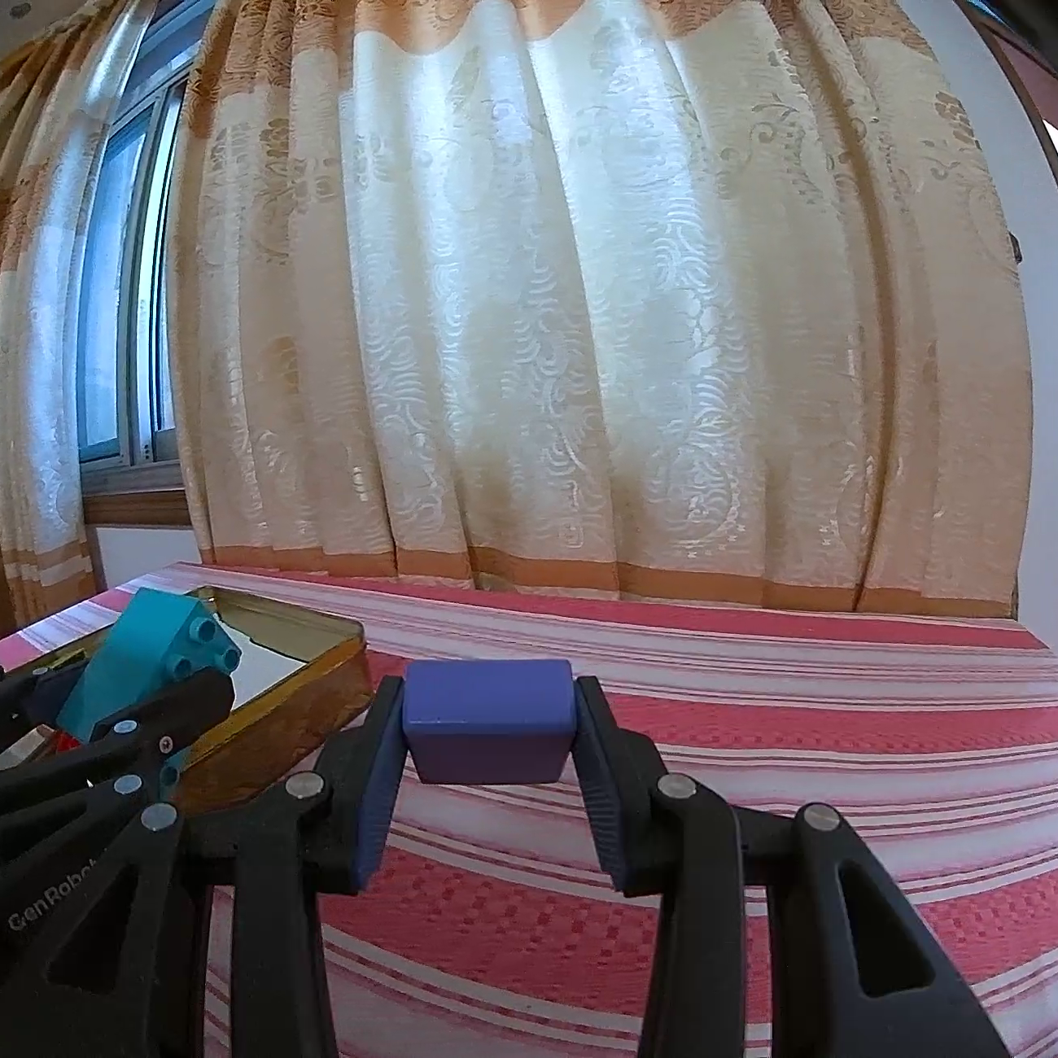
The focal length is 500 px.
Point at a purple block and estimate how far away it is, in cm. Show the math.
Location: (478, 721)
Edges: (402, 722), (575, 721)
Span in pixels = sqrt((575 - 402)**2 + (722 - 721)**2) = 173 px
Real span ~ 3.7 cm
Depth = focal length * real span / span in pixels = 500 * 3.7 / 173 = 10.7 cm
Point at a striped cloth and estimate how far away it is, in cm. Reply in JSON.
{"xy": [871, 714], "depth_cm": 26.1}
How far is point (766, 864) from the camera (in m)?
0.06
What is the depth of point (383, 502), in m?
0.55
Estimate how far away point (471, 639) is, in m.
0.42
